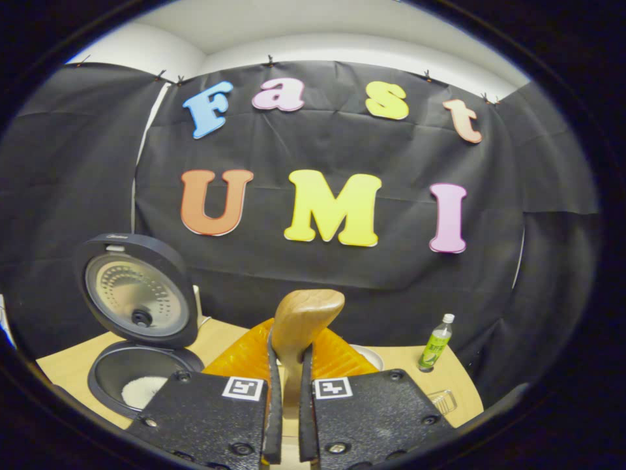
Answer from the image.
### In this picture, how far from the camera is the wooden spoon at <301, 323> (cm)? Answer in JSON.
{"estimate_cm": 8.9}

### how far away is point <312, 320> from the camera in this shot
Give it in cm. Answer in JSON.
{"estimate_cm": 8.9}

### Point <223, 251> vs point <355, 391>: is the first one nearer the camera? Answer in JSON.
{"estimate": false}

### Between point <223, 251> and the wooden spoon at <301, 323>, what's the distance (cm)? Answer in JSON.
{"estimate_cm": 75.8}

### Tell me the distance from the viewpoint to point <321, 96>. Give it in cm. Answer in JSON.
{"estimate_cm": 71.5}

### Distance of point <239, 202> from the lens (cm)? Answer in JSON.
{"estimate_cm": 76.9}

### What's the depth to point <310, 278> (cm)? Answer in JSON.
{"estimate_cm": 78.5}

